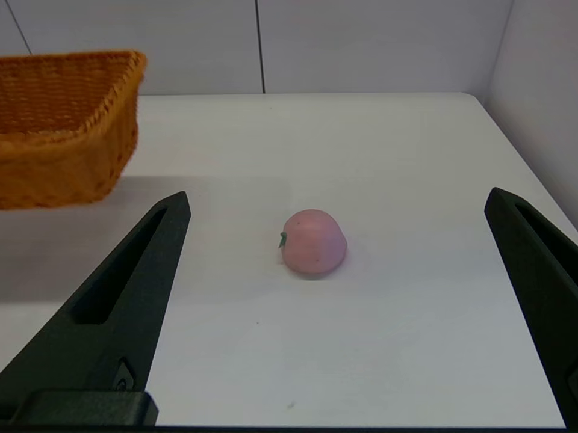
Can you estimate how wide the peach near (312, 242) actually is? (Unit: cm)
6.1
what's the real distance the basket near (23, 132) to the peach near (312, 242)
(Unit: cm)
37.3
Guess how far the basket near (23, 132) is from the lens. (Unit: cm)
45.1
